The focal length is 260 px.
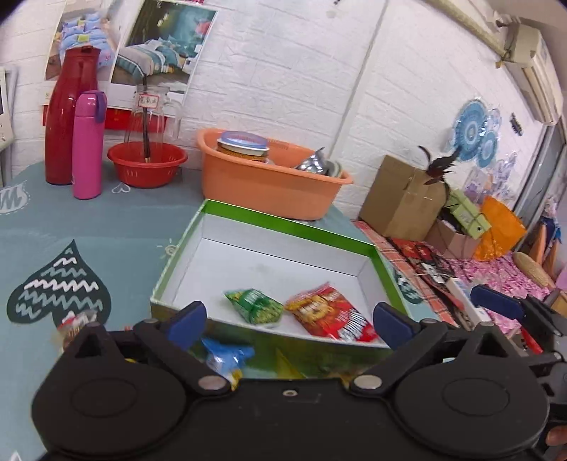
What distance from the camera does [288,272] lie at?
0.40m

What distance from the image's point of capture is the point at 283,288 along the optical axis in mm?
364

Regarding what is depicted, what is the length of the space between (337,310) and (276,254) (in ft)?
0.47

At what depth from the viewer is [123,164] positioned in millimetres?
411

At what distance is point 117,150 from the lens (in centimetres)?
46.3

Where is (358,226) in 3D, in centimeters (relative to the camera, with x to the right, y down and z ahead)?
(22.7, -5.6, 85.6)

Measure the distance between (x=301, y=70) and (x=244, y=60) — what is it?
0.498ft

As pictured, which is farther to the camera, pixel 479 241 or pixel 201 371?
pixel 479 241

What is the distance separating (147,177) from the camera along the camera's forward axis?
1.500 ft

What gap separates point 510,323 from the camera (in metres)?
0.67

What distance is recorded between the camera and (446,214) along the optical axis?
934 millimetres

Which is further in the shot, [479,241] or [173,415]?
[479,241]

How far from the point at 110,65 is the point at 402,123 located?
878 millimetres

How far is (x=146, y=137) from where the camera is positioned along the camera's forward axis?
47.9cm

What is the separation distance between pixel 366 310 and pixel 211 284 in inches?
8.99

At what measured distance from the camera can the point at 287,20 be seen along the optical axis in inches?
19.01

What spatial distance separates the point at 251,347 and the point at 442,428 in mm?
204

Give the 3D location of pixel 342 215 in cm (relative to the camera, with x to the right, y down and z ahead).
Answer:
(13.4, -7.3, 67.4)

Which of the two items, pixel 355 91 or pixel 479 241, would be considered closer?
pixel 355 91

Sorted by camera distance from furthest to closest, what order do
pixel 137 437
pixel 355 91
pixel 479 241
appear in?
1. pixel 479 241
2. pixel 355 91
3. pixel 137 437

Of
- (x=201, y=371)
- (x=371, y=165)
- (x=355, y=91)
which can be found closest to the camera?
(x=201, y=371)

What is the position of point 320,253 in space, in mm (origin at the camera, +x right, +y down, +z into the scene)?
(48, 17, 420)

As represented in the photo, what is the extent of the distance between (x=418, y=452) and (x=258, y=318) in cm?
24.5
